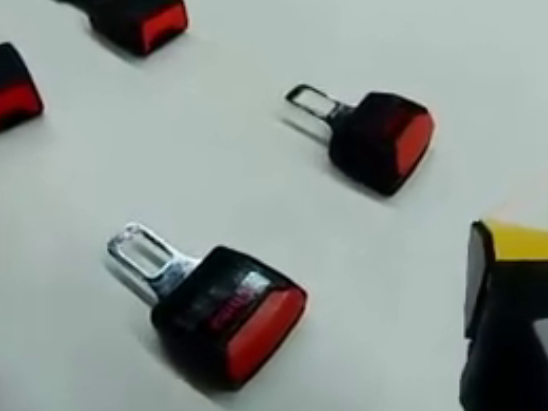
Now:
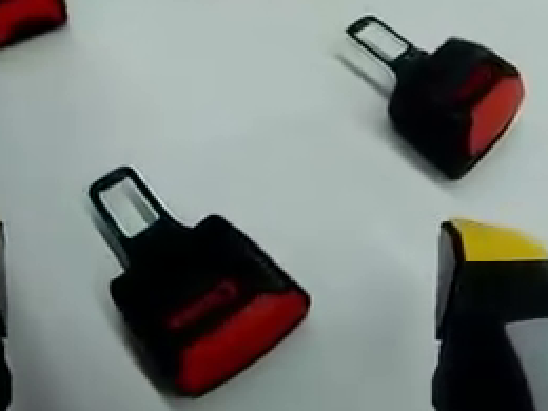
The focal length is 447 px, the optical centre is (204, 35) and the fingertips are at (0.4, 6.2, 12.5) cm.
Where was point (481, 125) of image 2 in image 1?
[404, 151]
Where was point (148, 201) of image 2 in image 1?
[159, 247]
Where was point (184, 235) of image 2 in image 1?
[199, 264]
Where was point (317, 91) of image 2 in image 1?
[266, 147]
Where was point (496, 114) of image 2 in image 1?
[414, 143]
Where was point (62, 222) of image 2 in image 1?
[87, 282]
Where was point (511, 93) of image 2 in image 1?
[424, 126]
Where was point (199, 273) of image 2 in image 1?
[220, 287]
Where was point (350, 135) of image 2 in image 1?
[302, 177]
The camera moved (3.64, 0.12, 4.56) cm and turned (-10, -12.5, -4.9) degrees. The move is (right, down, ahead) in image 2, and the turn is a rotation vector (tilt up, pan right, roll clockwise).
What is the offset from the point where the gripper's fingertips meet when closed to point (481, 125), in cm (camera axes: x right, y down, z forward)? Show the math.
Same point in image 1: (404, 151)
Lens distortion: too large to triangulate
Depth by eye ≈ 14.8 cm
Right of the camera ≈ 10.9 cm
Down from the camera ≈ 3.5 cm
From the fingertips = (right, down, depth) - fingertips = (10.9, 3.5, 14.8) - (0.4, 6.2, 12.5) = (10.5, -2.7, 2.3) cm
If I closed now, would that point be between the fingertips? no
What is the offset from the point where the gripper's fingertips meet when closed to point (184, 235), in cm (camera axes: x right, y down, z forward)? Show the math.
Same point in image 1: (199, 264)
Lens distortion: significant, but it mostly cancels in the depth
Corrected for the turn = (199, 264) rotated by (10, 12.5, 4.9) degrees = (279, 178)
Shift in x = 279 - 184 = 95 px
Pixels from centre = 279 - 204 = 75 px
Depth = (focal length × move right - pixels from centre × move ahead) / shift = (447 × 3.64 - 75 × 4.56) / 95 = (1627.08 - 342) / 95 = 1285.08 / 95 = 13.5 cm
Right of the camera ≈ -0.6 cm
Down from the camera ≈ 6.5 cm
From the fingertips = (right, down, depth) - fingertips = (-0.6, 6.5, 13.5) - (0.4, 6.2, 12.5) = (-1.0, 0.3, 1.0) cm
If I closed now, would that point be between the fingertips? maybe
